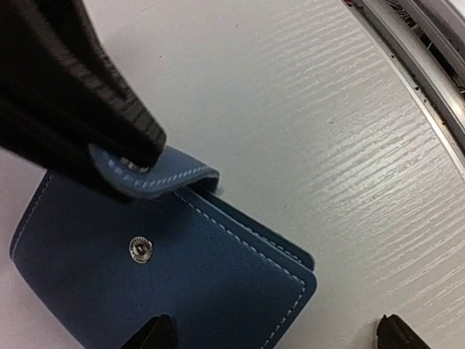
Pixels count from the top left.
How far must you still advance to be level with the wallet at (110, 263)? 1.6 cm.
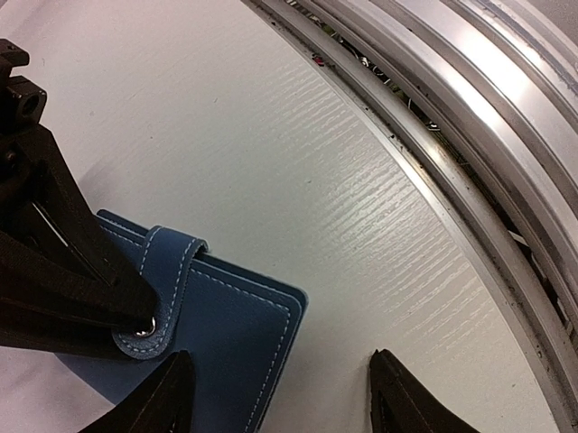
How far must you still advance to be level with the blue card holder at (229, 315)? 1.2 cm.
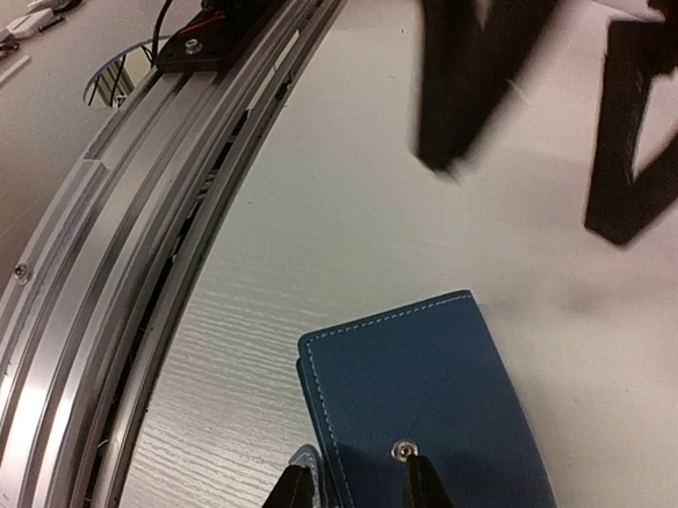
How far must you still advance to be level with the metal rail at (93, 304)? 9.1 cm.
